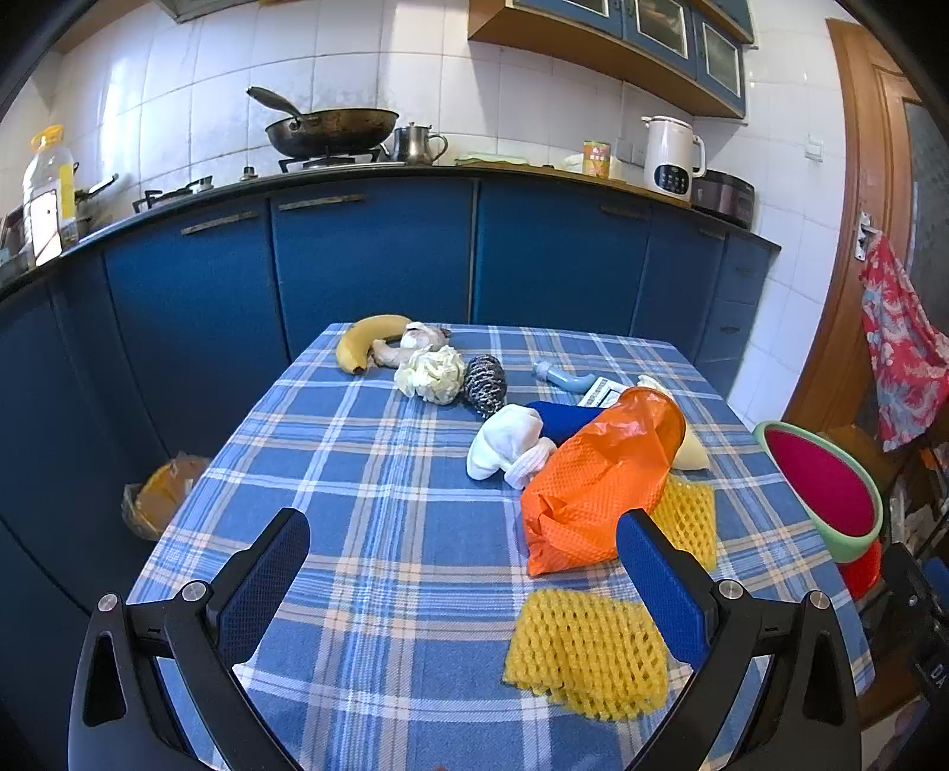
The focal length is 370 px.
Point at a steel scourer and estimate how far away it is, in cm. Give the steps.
Position in the image: (485, 383)
Edge pixels: (466, 404), (502, 367)
Apparent size = √((502 - 466)² + (404 - 367)²) = 52 px
Real size ≈ 4.9 cm
Depth = focal length · real size / apparent size = 370 · 4.9 / 52 = 34.9 cm
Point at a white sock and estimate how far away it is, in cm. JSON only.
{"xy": [505, 445], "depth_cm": 24.7}
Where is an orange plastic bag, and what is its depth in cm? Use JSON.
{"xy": [599, 481], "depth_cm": 22.5}
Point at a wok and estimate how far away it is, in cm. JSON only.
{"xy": [333, 128], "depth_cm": 56.6}
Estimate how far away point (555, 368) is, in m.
0.397
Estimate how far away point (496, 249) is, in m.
0.688
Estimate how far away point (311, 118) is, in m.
0.528
